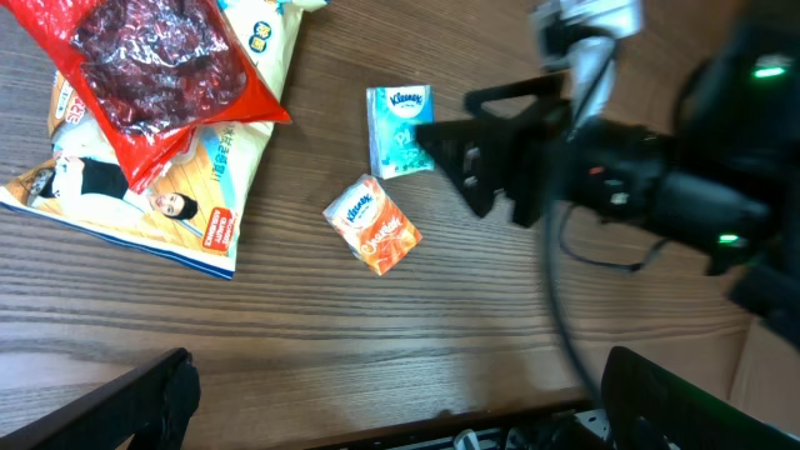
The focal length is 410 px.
**Give the straight-line distance between the orange Kleenex pack at (365, 216) and the tool tip.**
24.0 cm

**Give the straight-line distance between the red pouch at (148, 56) and the tool tip.**
22.7 cm

